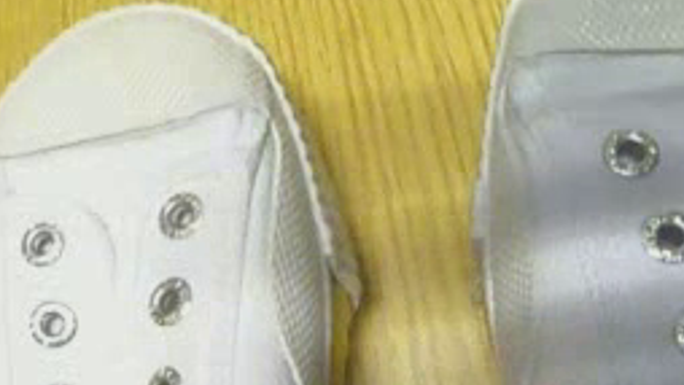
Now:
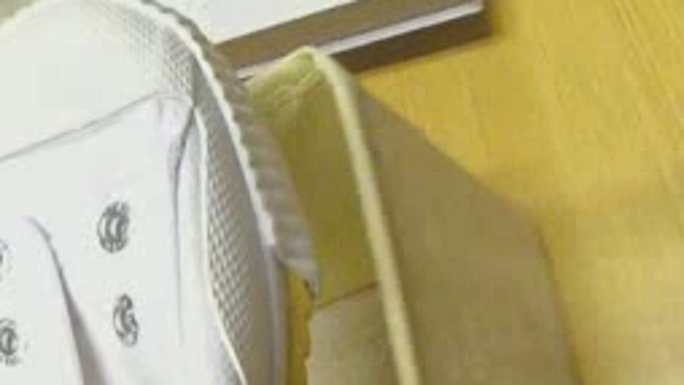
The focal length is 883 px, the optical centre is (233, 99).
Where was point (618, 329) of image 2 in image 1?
out of view
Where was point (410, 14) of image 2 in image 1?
out of view
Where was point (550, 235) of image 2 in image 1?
out of view
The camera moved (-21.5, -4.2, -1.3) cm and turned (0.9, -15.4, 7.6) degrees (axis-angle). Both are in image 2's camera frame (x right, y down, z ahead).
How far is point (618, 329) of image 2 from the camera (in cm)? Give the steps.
Same point in image 1: out of view, so can't triangulate
Depth: about 30.6 cm
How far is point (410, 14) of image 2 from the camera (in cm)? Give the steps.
Same point in image 1: out of view, so can't triangulate
Depth: about 36.7 cm
